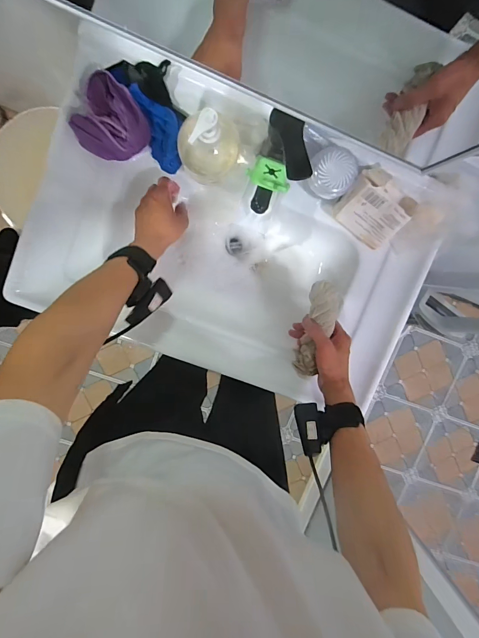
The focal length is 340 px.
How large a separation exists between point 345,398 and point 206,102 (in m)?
0.47

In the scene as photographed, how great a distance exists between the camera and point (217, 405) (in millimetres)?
798

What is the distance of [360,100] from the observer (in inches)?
23.18

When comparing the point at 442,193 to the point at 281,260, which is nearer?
the point at 442,193

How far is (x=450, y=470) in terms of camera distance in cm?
153.3

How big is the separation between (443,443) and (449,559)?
54.4cm

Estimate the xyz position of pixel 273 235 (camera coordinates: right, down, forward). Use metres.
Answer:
(0.063, -0.157, 0.642)

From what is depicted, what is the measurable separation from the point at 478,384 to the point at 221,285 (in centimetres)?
139.6

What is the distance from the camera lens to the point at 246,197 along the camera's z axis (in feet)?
1.67

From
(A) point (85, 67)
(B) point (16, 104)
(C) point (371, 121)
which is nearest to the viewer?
(A) point (85, 67)

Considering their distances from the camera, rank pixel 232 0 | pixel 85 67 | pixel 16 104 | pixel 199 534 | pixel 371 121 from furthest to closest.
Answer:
pixel 16 104 > pixel 371 121 > pixel 85 67 > pixel 232 0 > pixel 199 534

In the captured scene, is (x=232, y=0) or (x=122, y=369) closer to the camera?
(x=232, y=0)

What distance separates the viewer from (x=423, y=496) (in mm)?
1529

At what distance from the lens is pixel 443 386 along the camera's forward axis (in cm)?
148.3

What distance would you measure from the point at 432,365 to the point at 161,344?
131.6 centimetres

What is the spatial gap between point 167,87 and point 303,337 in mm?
418

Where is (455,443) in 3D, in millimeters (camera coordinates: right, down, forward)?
(932, 539, 1518)

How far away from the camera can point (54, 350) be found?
11.12 inches

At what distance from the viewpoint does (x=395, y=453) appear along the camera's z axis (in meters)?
1.49

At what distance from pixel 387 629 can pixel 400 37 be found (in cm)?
72.1

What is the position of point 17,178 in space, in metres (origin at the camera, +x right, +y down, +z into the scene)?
(-0.543, -0.345, 0.826)

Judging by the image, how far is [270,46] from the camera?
55.3cm
